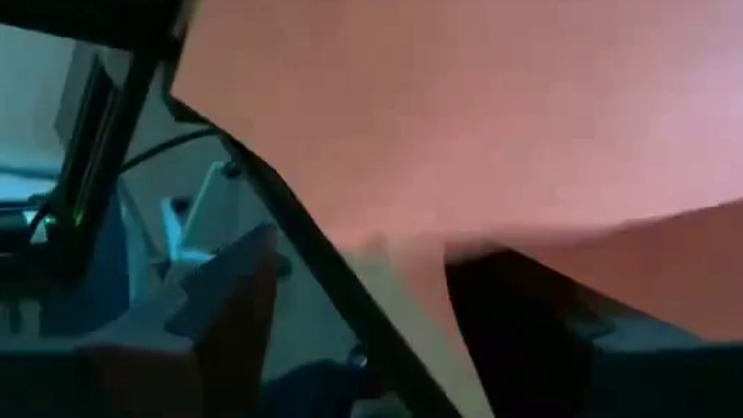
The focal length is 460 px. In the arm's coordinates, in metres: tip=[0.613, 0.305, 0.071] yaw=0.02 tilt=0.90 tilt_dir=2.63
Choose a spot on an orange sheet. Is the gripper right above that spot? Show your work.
Orange sheet: pixel (487, 72)
Spot straight below the gripper: (502, 230)
Gap right in the picture ≈ -0.005 m
Gap up in the picture ≈ 0.056 m
Picture right, in the arm's axes = (cos(yaw), sin(yaw)) = (cos(0.02), sin(0.02)) = (1.000, 0.020)
Picture up, in the arm's axes = (-sin(yaw), cos(yaw)) = (-0.020, 1.000)
Move = gap right × picture right + gap up × picture up = -0.005 × (1.000, 0.020) + 0.056 × (-0.020, 1.000) = (-0.006, 0.056) m
New position = tip + move = (0.613, 0.305) + (-0.006, 0.056) = (0.607, 0.361) m
Distance to move = √((-0.006)² + 0.056²) = 0.056 m
Lined up (within 0.02 m)? 0.056 ≥ 0.02, so no
